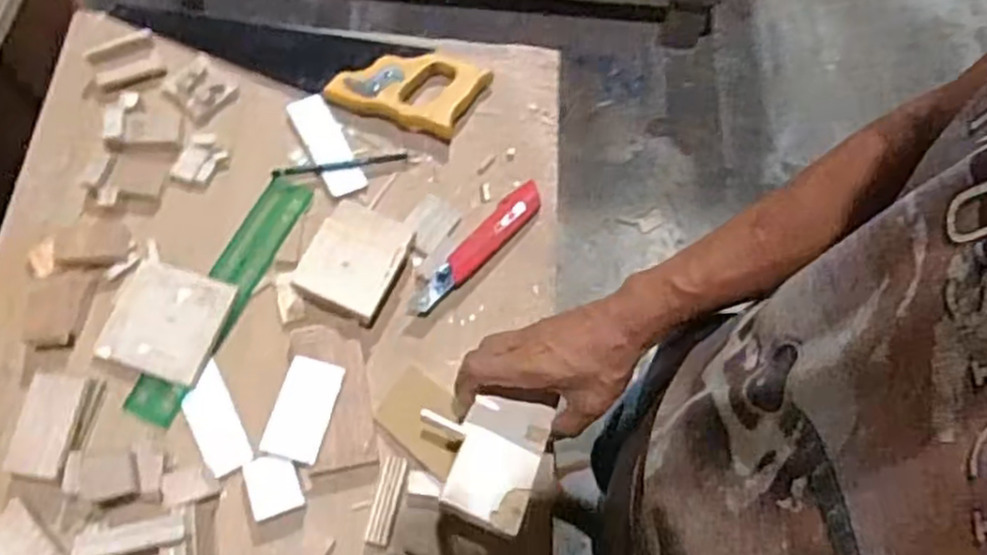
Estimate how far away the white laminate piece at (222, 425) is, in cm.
62.1
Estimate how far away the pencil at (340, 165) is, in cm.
71.5
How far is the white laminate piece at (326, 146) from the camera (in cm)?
72.9
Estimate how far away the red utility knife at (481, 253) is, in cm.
68.6
